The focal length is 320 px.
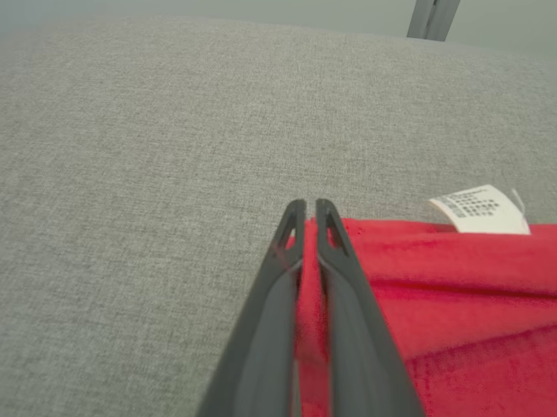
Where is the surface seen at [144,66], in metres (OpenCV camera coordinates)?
(-0.100, -0.107, 0.235)

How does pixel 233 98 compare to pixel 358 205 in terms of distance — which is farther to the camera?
pixel 233 98

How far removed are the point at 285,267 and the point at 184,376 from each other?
63 mm

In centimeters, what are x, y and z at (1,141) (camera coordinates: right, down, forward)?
(-15.9, -3.8, 18.3)

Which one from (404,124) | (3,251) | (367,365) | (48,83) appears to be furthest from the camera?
(48,83)

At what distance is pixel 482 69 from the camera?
242mm

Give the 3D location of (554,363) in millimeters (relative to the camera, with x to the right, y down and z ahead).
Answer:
(112, 63, 118)

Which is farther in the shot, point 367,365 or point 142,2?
point 142,2

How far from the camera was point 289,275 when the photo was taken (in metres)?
0.078

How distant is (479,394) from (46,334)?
16.3 centimetres

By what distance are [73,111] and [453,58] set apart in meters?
0.296

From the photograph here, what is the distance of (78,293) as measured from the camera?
128 millimetres

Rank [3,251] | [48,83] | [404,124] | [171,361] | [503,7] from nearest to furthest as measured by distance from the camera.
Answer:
[171,361] < [3,251] < [404,124] < [48,83] < [503,7]

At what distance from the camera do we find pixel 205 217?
14.8 cm

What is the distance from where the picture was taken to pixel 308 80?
222 mm

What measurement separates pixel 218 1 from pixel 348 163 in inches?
21.11

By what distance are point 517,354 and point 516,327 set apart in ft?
0.038

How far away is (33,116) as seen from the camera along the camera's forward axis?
0.647 ft

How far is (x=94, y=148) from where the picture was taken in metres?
0.177

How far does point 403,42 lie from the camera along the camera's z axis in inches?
10.92

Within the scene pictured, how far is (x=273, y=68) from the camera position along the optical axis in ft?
0.766

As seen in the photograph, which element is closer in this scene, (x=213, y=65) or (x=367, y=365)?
(x=367, y=365)
